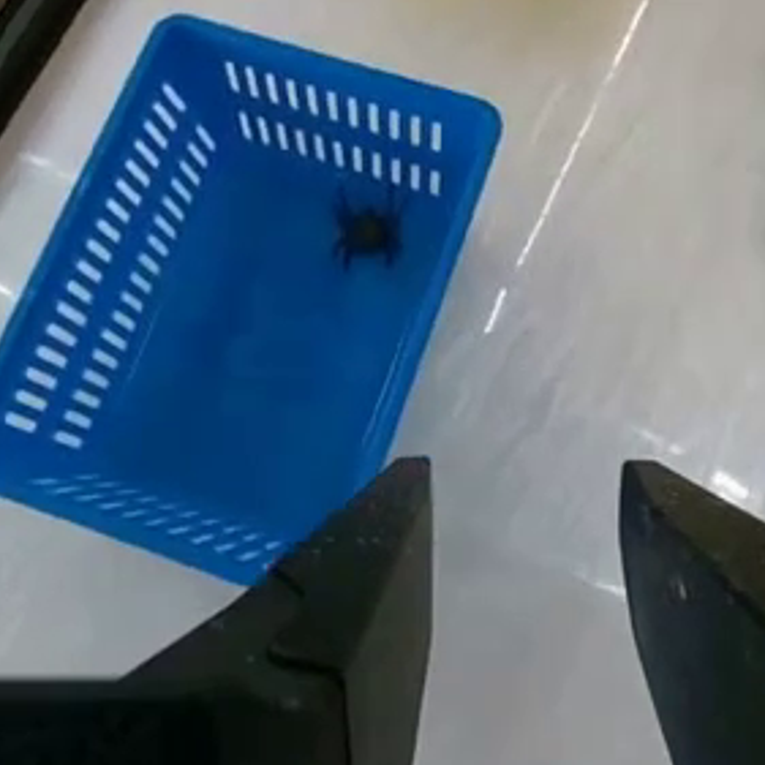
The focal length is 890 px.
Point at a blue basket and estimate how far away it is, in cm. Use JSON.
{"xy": [189, 401], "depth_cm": 29.7}
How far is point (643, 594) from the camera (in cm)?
9.5
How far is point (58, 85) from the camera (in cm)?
33.5
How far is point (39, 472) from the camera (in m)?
0.26
